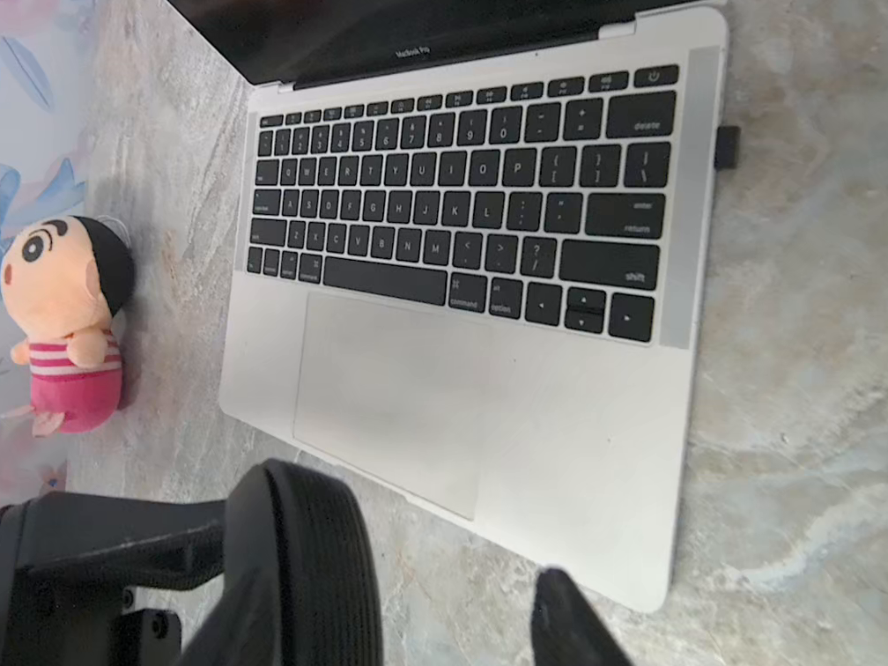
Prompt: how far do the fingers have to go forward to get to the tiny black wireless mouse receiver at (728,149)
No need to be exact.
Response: about 0.16 m

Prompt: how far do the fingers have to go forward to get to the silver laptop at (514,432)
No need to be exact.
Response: about 0.15 m

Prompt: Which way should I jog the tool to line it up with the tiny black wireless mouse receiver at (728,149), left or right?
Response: right

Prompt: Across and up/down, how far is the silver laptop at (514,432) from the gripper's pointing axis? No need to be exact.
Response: 0.05 m to the right / 0.10 m down

